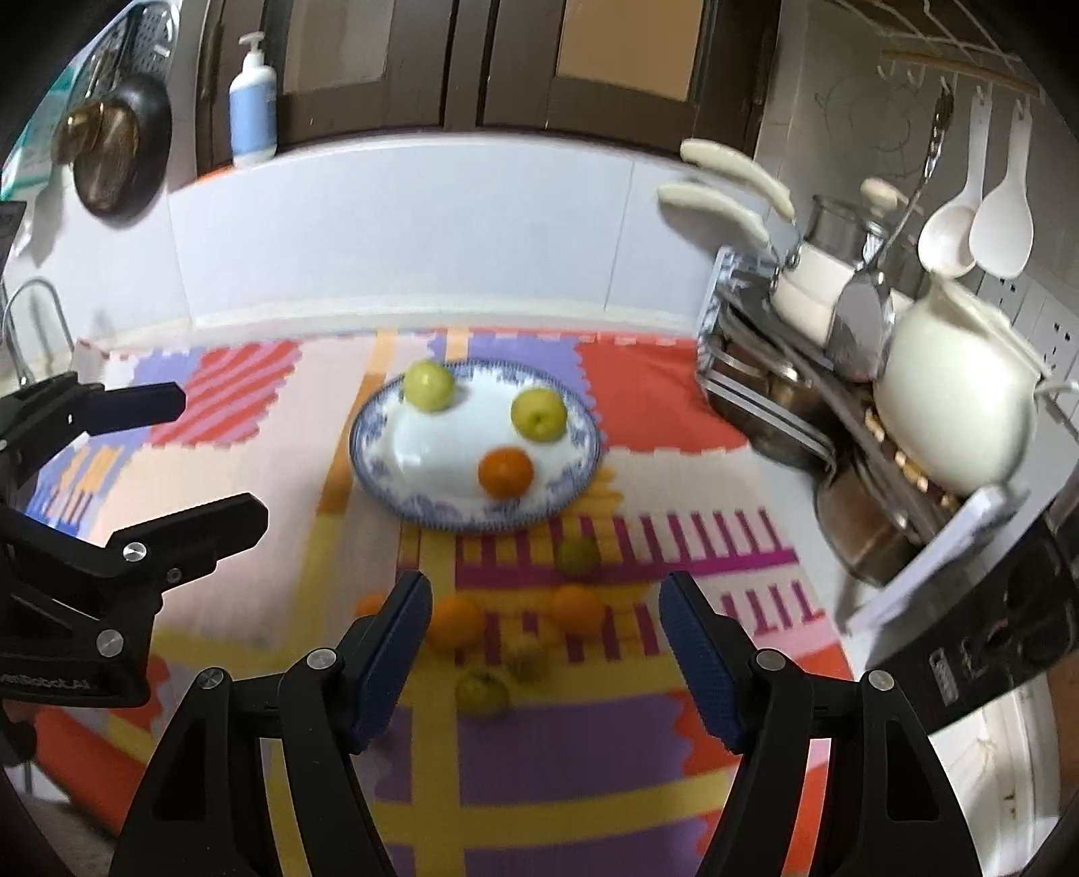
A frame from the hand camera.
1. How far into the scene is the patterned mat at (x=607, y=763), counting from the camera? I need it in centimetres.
18.9 cm.
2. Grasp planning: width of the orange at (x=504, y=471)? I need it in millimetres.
42 mm.
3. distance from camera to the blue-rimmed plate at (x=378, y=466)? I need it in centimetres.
31.8 cm.
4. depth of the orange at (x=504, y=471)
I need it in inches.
11.9 in.
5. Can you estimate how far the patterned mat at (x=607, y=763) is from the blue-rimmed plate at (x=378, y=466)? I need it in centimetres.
27.2 cm.
